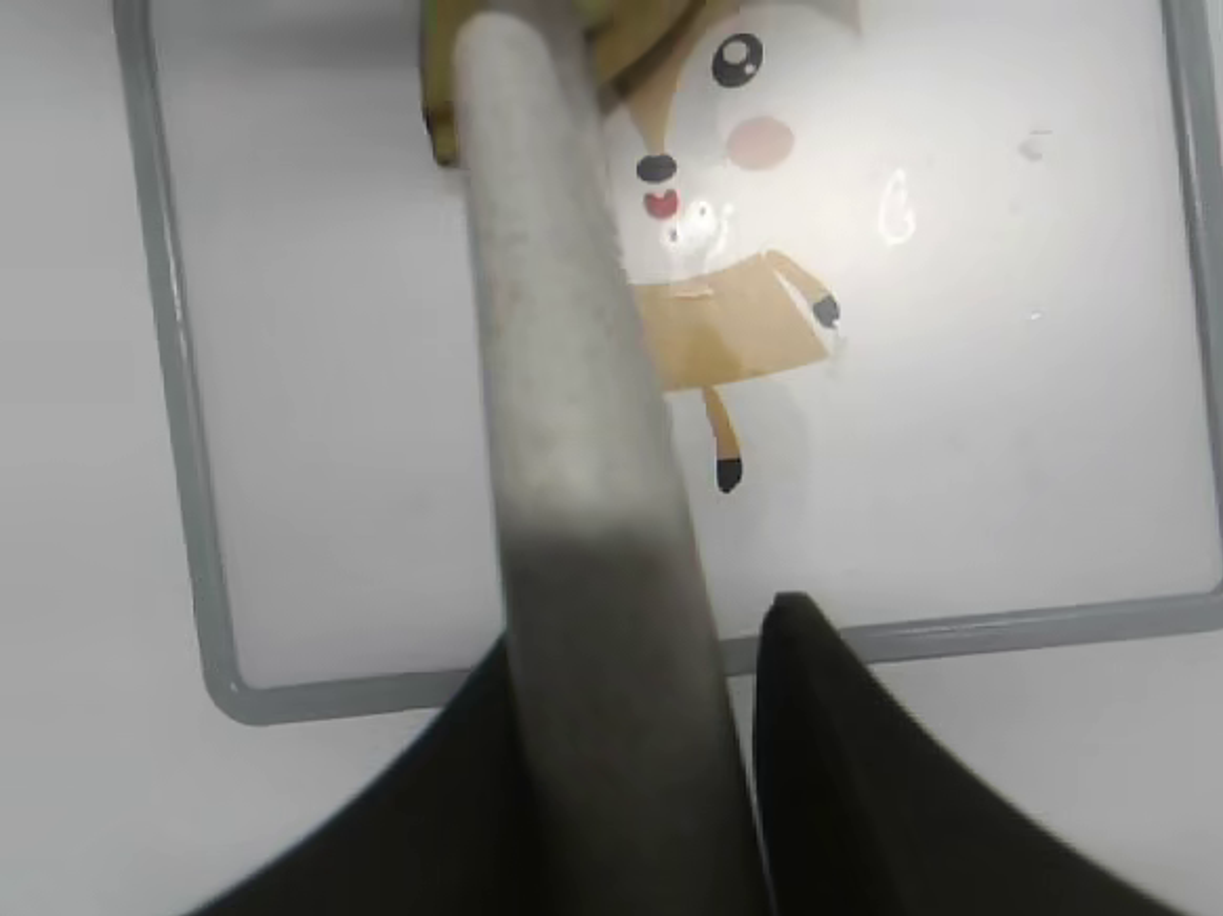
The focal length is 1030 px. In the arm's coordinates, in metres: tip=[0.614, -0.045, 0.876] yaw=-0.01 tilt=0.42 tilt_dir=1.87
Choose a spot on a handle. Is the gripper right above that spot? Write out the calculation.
Handle: pixel (581, 421)
Going straight down, the gripper lands at: (666, 682)
Offset right in the picture ≈ -0.003 m
Offset up in the picture ≈ 0.030 m
Picture right, in the arm's axes = (cos(yaw), sin(yaw)) = (cos(-0.01), sin(-0.01)) = (1.000, -0.010)
Picture up, in the arm's axes = (-sin(yaw), cos(yaw)) = (0.010, 1.000)
Move = offset right × picture right + offset up × picture up = -0.003 × (1.000, -0.010) + 0.030 × (0.010, 1.000) = (-0.003, 0.030) m
New position = tip + move = (0.614, -0.045) + (-0.003, 0.030) = (0.611, -0.015) m
Distance to move = √((-0.003)² + 0.030²) = 0.030 m
Lined up (within 0.02 m)? 0.030 ≥ 0.02, so no
